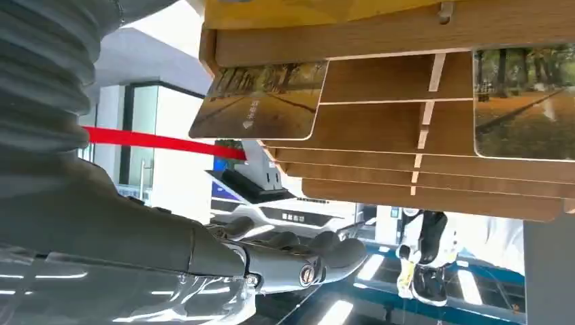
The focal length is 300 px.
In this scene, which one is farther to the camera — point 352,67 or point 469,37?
point 352,67

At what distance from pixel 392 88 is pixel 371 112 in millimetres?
54

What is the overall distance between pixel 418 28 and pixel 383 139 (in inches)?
3.27

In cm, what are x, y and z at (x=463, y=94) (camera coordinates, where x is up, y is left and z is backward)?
(2.8, -7.4, -12.2)

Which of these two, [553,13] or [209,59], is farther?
[209,59]

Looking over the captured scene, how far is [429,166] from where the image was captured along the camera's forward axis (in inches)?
7.57

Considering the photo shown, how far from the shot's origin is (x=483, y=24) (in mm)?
100

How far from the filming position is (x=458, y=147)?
0.547 ft

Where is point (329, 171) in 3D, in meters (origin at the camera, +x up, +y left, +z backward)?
(-0.008, -0.034, -0.242)

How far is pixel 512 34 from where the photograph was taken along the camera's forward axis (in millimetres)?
97

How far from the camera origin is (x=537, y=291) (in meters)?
0.25

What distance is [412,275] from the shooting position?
77.61 inches

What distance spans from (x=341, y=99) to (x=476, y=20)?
6.1 centimetres

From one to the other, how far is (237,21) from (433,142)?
12.7 cm

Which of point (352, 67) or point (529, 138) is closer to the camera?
point (529, 138)

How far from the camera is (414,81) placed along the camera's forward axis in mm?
132

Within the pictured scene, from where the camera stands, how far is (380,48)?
0.11m
